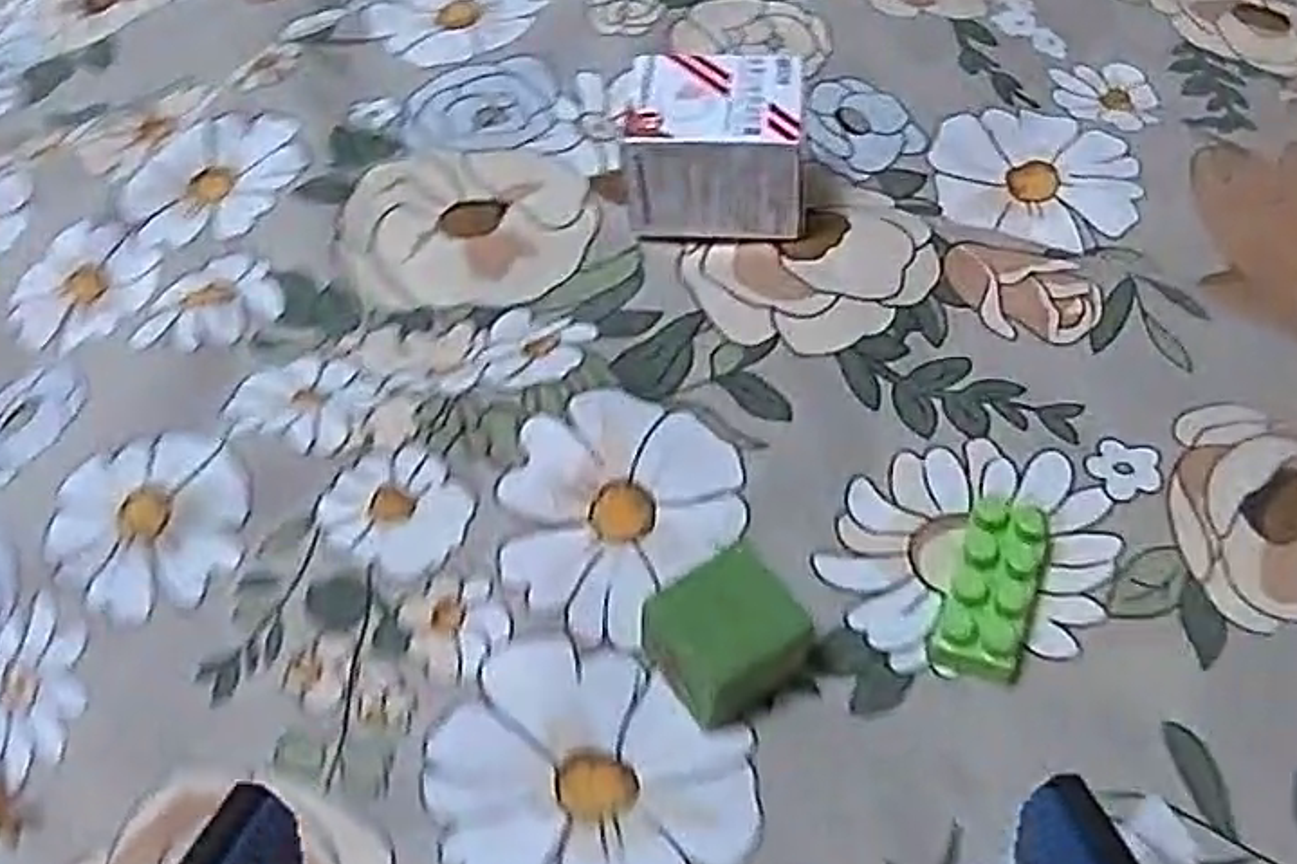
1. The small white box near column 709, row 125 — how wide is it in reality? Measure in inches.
2.1
